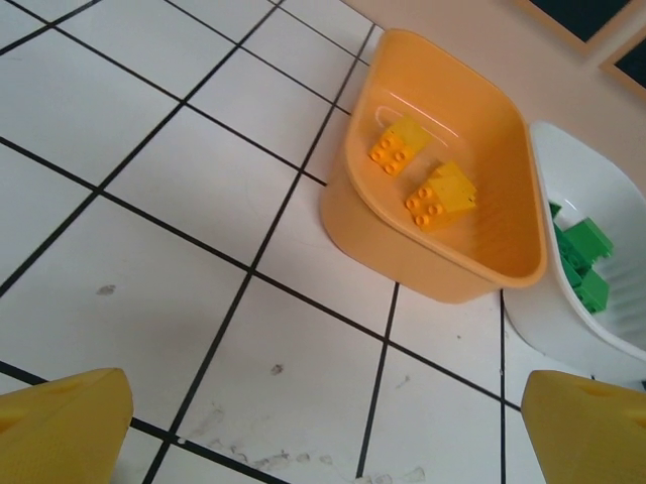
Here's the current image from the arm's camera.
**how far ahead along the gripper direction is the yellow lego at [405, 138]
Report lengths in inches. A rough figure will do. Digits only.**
10

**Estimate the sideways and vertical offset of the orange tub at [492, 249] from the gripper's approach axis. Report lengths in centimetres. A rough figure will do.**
right by 14 and down by 8

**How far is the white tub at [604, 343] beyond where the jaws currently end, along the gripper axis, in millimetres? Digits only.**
147

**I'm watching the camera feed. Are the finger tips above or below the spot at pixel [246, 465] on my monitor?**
Above

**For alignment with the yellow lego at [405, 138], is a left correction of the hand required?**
No

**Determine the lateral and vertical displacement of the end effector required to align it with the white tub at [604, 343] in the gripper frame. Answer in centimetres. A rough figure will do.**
right by 19 and down by 11

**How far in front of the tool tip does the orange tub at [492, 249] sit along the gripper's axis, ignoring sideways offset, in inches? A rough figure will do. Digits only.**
9

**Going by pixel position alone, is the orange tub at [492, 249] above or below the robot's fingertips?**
Above

